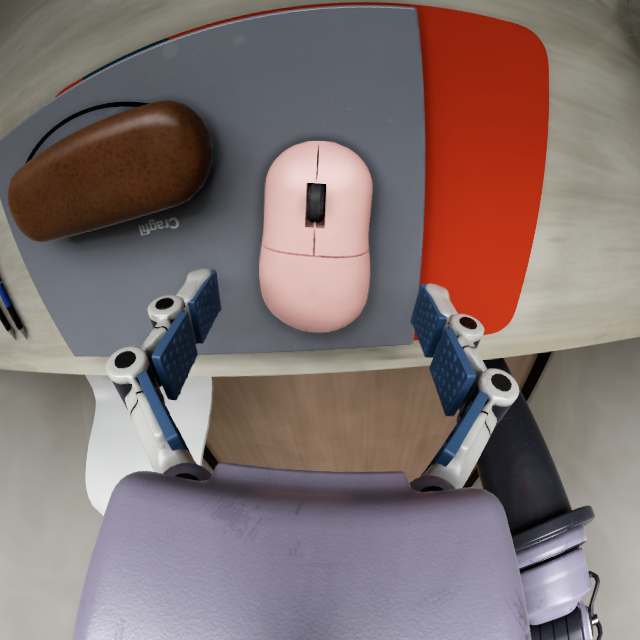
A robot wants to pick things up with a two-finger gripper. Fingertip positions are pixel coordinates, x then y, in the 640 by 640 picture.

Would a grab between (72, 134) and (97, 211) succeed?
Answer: No

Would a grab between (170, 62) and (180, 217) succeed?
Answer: No

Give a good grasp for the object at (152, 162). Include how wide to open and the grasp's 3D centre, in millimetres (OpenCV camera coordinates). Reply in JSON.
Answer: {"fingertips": [[90, 97], [118, 232]], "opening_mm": 90, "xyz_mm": [-130, -92, 137]}

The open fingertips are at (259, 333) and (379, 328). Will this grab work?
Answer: No

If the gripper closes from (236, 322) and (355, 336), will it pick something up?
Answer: No

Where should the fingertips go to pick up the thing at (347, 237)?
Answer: [[245, 239], [386, 240]]

